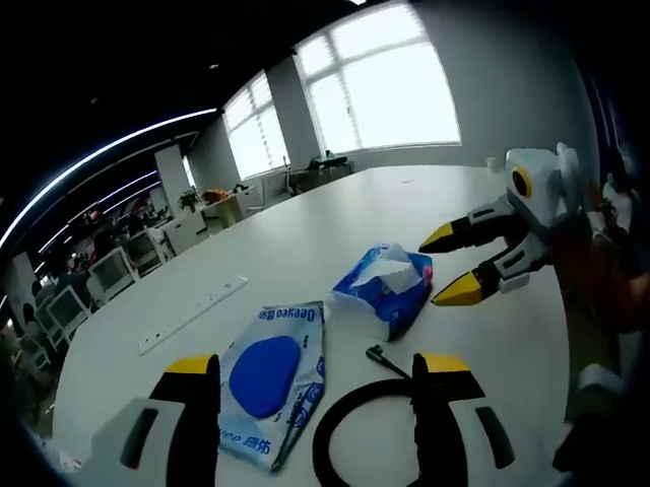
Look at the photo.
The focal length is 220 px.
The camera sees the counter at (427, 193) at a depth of 75.6 centimeters.
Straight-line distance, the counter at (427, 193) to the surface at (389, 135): 163.2 centimeters.
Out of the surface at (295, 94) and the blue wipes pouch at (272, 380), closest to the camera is the blue wipes pouch at (272, 380).
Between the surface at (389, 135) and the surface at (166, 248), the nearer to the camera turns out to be the surface at (389, 135).
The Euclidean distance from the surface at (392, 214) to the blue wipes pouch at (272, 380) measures 56.0 centimeters.
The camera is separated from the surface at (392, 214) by 61.7 centimeters.
